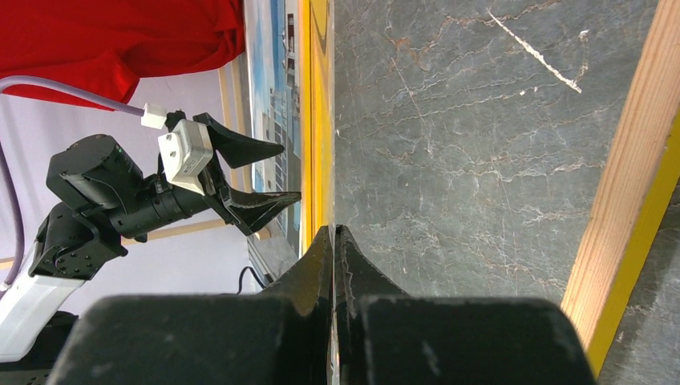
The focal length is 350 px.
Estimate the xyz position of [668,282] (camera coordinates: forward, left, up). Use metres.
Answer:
(0.132, -0.126, -0.034)

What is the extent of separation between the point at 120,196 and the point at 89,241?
2.59 inches

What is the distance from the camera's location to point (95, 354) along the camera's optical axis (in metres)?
0.03

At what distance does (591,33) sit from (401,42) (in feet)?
0.43

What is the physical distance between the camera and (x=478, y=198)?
8.20 inches

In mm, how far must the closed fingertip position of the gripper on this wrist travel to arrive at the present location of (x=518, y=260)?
110

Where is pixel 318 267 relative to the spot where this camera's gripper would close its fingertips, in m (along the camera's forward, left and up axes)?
(-0.054, 0.004, -0.004)

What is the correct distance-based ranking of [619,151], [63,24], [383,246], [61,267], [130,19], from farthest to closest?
[130,19], [63,24], [61,267], [383,246], [619,151]

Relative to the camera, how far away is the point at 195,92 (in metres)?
0.81

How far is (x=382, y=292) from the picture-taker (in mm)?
78

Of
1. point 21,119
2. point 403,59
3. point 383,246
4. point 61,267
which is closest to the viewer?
point 403,59

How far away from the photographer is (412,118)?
0.25 m

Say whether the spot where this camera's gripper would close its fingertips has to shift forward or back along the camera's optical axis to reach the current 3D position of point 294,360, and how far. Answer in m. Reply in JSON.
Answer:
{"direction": "back", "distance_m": 0.107}

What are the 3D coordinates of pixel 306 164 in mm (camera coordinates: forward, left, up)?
(426, 39, 36)

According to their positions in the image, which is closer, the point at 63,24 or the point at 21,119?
the point at 63,24

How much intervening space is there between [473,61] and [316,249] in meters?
0.15

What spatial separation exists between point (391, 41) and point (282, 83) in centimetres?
26.0

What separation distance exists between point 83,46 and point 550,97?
2.107 feet

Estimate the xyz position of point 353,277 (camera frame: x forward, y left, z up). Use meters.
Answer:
(0.088, -0.004, -0.021)

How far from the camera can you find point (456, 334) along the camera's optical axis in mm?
31

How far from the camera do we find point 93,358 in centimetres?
3.0

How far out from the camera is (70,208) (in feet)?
1.20

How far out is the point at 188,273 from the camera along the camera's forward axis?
930mm

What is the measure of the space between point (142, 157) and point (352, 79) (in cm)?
67.1

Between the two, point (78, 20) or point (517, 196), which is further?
point (78, 20)

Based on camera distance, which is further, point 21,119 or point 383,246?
point 21,119

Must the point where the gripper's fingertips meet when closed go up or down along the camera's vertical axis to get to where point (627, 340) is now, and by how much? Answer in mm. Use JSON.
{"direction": "down", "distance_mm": 46}
